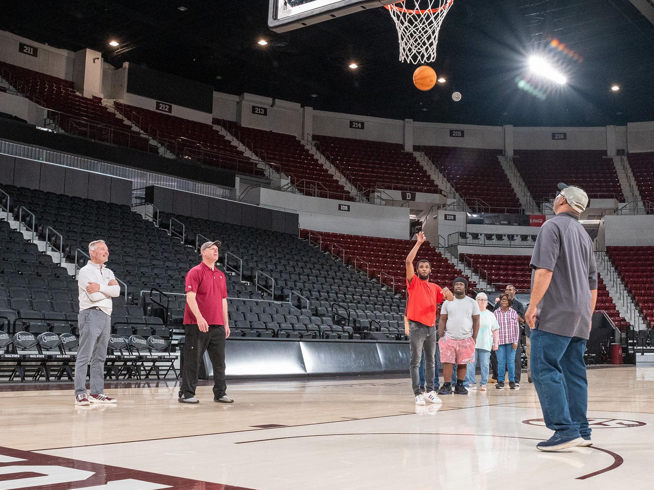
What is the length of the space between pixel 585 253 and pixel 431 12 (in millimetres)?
8091

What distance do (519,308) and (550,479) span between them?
53.6 ft

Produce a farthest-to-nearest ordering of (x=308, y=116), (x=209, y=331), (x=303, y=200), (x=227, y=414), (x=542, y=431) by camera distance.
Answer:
(x=308, y=116) > (x=303, y=200) > (x=209, y=331) > (x=227, y=414) > (x=542, y=431)

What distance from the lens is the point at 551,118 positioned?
102 feet

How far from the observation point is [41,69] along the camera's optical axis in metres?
24.3

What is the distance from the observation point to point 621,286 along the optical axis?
1019 inches

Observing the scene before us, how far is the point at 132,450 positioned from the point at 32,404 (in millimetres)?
3222

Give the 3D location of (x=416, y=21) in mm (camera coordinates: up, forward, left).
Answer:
(3737, 11590, -1503)

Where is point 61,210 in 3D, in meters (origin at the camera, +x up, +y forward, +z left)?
(0.82, 16.94, 6.32)

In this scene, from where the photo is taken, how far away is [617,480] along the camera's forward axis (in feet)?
9.66

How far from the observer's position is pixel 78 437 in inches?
171

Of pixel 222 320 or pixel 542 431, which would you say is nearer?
pixel 542 431

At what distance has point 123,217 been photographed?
18822 millimetres

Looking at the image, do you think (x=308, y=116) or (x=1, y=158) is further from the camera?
(x=308, y=116)

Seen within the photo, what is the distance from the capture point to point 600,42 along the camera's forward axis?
2225 centimetres

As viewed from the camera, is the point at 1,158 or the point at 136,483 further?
the point at 1,158

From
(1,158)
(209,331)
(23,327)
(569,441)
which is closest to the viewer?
(569,441)

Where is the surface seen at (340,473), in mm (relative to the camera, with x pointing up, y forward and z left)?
(-1026, 3164, -62)

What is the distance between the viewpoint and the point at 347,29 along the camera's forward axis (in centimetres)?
2159

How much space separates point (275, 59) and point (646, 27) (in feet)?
40.2

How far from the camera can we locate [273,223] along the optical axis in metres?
24.1

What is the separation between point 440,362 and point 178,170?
46.9 feet

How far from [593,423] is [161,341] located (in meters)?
8.00
